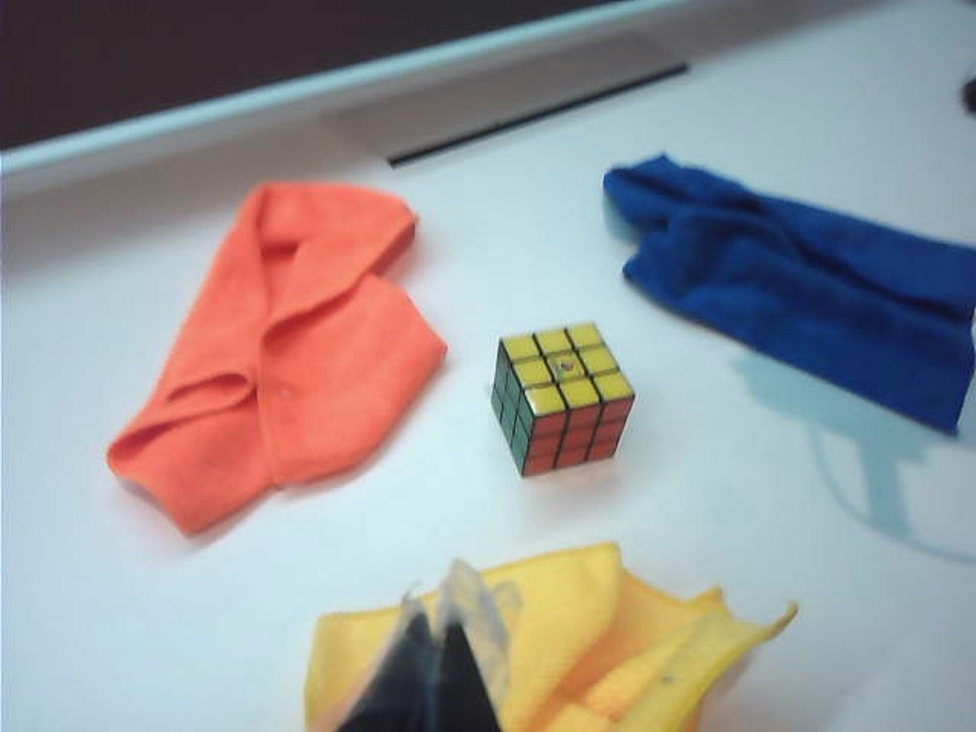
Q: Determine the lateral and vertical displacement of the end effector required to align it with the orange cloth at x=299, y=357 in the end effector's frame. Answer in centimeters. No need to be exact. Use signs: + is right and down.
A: (-11, 11)
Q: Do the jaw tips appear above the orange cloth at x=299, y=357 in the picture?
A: no
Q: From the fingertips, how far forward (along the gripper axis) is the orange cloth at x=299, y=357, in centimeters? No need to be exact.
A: 29
